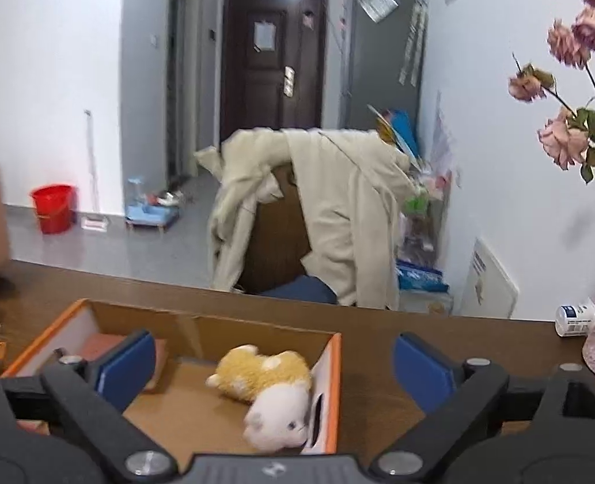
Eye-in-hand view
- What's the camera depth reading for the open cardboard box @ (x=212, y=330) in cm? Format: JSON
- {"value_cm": 49.6}
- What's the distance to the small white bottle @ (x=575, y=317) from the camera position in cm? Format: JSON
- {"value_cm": 57.6}
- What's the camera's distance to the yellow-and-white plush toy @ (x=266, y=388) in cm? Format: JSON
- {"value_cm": 42.2}
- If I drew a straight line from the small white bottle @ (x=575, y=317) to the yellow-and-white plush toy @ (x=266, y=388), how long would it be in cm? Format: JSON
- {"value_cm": 50.4}
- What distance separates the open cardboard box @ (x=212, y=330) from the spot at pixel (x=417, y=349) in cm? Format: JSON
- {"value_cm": 40.7}
